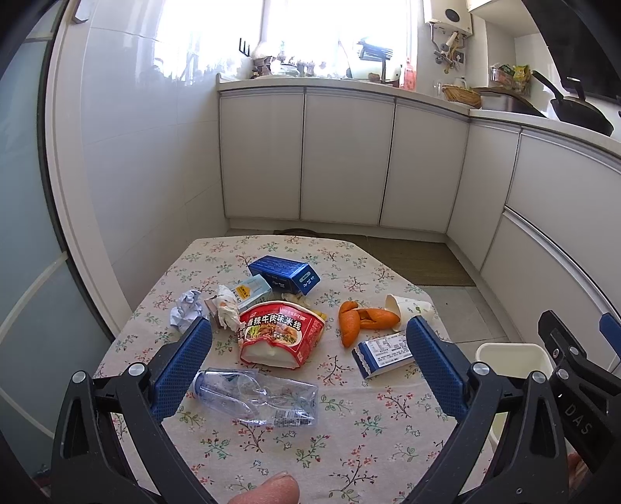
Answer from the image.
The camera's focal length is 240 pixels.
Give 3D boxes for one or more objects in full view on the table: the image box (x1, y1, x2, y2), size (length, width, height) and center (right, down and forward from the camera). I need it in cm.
red instant noodle bowl: [238, 301, 324, 369], [12.4, 9.0, 5.7], [-4.6, 12.8, 33.7] cm
crumpled white paper: [215, 285, 241, 331], [7.9, 3.4, 5.6], [-13.5, 10.1, 37.3] cm

